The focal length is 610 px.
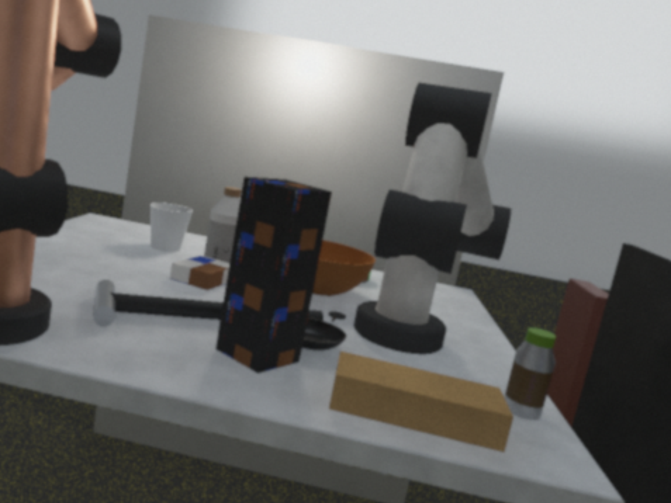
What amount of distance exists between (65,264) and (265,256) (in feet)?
1.43

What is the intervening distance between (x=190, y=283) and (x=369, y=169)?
700 mm

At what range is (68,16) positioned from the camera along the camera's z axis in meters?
0.71

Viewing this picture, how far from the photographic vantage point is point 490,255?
1156 millimetres

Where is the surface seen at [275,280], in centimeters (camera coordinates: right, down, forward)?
(-6.7, 3.2, 66.6)

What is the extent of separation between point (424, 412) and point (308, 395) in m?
0.12

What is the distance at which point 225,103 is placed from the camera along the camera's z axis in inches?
59.35

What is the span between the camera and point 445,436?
63.6 centimetres

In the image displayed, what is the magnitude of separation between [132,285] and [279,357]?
1.025 feet

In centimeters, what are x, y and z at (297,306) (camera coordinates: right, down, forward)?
(-4.6, 6.5, 71.2)

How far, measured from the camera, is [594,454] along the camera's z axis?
4.185 feet

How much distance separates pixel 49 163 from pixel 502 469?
1.836 feet

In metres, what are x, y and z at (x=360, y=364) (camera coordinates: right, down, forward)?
(0.026, 0.123, 0.674)

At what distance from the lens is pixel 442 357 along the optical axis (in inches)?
34.43

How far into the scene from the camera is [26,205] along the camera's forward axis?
1.975 feet

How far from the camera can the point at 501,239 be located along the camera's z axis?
113.0 cm

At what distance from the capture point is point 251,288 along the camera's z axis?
27.11 inches
